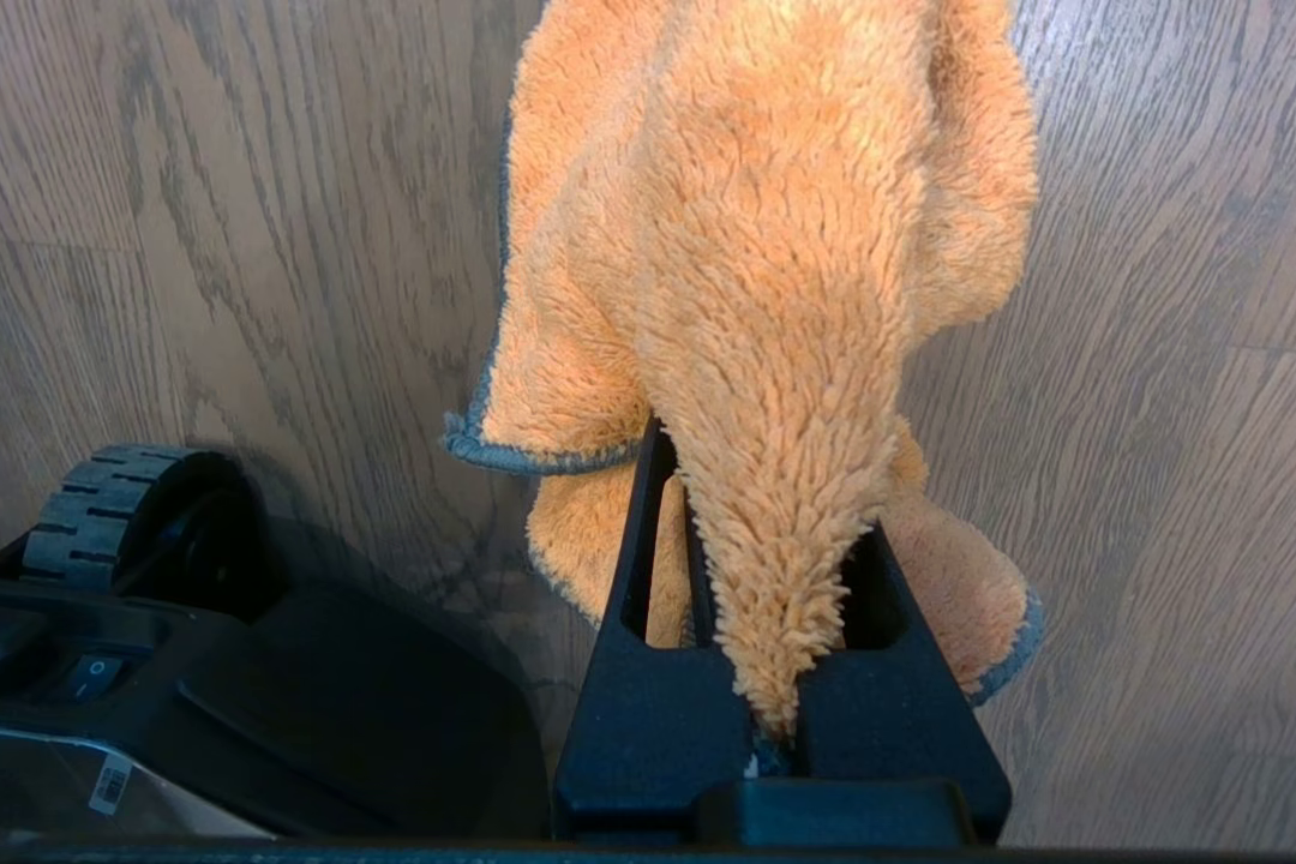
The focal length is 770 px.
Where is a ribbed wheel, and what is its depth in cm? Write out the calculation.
Location: (141, 481)
Edges: (81, 463), (148, 545)
Size in pixels = √((148 − 81)² + (545 − 463)²) = 106 px
Real size ≈ 6.1 cm
Depth = focal length × real size ÷ size in pixels = 770 × 6.1 ÷ 106 = 44.3 cm
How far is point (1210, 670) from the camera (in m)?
0.470
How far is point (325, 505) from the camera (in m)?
0.508
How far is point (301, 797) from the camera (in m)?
0.343
